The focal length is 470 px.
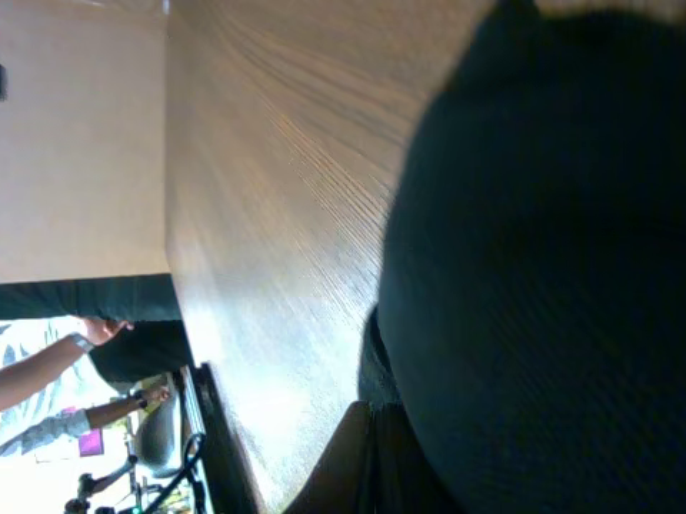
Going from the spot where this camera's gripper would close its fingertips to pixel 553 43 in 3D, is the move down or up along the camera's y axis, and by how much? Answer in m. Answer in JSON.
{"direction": "up", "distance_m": 0.083}

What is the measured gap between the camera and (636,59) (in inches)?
3.43

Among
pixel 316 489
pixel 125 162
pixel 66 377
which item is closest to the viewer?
pixel 316 489

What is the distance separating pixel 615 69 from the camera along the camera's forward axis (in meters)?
0.090

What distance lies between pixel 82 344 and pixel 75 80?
65.5 centimetres

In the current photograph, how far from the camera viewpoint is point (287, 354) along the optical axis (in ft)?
0.912

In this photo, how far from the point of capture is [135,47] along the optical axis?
65.8 centimetres

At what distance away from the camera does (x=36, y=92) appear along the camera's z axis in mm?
636

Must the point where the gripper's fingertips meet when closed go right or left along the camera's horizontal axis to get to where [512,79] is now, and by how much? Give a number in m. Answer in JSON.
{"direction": "right", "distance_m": 0.034}

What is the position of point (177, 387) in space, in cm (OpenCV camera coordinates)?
(-59.2, 47.2, 171.2)

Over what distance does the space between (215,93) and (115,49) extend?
0.351 metres

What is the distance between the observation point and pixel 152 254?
79.8 centimetres

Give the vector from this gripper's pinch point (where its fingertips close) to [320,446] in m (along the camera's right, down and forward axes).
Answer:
(-0.018, 0.063, 0.146)

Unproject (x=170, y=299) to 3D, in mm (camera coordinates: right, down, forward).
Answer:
(-352, 87, 978)

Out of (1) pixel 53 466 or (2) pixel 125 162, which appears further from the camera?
(1) pixel 53 466

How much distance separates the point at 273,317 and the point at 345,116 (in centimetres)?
14.7

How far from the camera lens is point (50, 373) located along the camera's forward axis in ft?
3.410

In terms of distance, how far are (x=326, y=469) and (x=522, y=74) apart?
0.095 m

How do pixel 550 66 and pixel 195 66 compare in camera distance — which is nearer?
pixel 550 66

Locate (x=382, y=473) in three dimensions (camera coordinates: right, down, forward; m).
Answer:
(0.006, 0.032, 0.068)

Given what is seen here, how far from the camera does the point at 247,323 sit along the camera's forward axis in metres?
0.353

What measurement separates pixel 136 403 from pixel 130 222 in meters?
1.319

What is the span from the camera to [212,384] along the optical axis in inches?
19.29

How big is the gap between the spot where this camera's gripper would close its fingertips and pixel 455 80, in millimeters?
96

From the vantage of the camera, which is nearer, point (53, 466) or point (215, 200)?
point (215, 200)

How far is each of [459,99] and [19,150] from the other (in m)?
0.717

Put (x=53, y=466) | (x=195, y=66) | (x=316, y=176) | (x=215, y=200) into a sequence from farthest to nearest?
(x=53, y=466)
(x=195, y=66)
(x=215, y=200)
(x=316, y=176)
